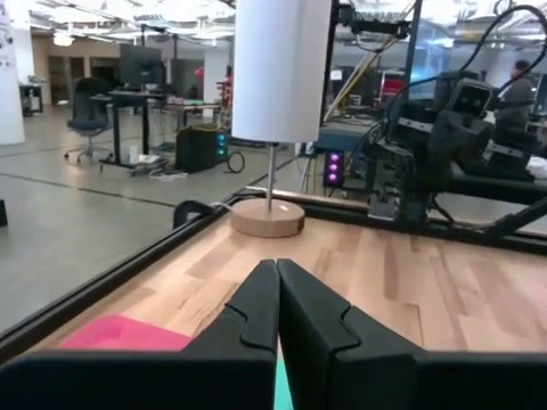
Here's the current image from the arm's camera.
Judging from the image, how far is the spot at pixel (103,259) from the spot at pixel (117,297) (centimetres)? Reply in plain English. roughly 218.7 cm
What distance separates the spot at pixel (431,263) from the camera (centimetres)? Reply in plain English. About 61.4 cm from the camera.
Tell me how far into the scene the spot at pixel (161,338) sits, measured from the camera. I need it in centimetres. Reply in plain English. Its depth is about 27.6 cm.
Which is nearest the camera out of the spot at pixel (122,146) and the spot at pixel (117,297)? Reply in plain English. The spot at pixel (117,297) is closest.
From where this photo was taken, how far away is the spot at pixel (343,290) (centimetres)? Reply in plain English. Close to 50.0 cm.
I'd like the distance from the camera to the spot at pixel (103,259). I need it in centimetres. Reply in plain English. 238.2 cm or so.
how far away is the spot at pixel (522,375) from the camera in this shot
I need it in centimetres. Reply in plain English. Looks like 3.7 cm.
